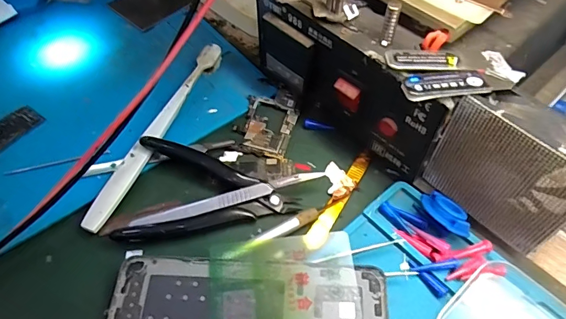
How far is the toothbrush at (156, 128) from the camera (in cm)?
31.4
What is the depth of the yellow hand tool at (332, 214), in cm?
28.3
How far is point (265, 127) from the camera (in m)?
0.324
